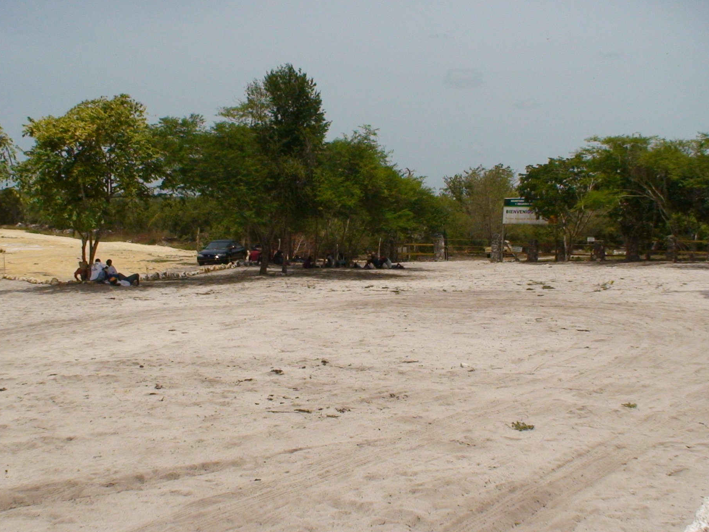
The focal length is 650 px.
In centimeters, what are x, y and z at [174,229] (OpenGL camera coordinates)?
(-1621, 329, -5891)

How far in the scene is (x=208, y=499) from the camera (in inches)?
190

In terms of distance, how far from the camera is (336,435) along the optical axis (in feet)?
20.2

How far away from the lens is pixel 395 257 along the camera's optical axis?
127 feet

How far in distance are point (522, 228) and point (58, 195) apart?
40866mm

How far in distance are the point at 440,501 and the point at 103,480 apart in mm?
2618

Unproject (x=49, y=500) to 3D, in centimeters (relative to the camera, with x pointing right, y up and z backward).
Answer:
(-224, -172, -476)

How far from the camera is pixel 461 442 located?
234 inches

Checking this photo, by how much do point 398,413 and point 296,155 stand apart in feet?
65.8

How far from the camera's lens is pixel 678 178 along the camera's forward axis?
1246 inches

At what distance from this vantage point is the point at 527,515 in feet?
15.1

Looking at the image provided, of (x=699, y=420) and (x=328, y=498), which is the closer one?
(x=328, y=498)

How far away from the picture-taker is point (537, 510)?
15.3ft

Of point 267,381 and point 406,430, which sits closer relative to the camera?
point 406,430

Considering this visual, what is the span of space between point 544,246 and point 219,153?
27.0 meters

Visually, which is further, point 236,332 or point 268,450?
point 236,332

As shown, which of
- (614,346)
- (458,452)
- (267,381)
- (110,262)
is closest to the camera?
(458,452)

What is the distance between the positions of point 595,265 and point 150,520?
29586 millimetres

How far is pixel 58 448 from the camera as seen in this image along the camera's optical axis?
224 inches

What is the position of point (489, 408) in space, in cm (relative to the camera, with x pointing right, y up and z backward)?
(143, -152, -695)

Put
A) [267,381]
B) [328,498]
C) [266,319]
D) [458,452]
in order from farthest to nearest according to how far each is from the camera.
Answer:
[266,319]
[267,381]
[458,452]
[328,498]

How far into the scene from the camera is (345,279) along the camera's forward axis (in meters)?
24.0

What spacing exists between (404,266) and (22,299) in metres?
20.9
